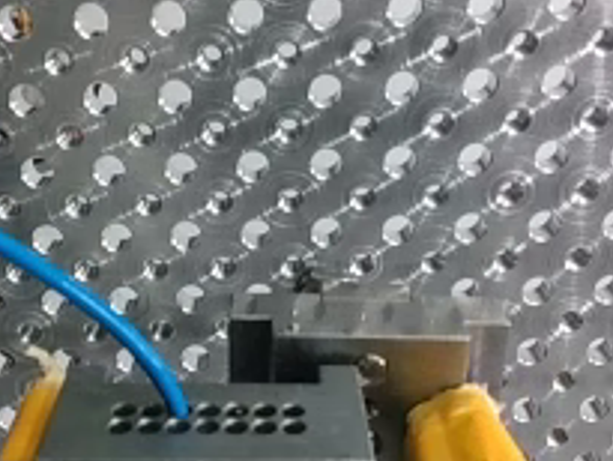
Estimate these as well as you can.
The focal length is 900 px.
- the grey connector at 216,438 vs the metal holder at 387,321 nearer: grey connector
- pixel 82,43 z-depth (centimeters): 23
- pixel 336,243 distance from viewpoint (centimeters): 25
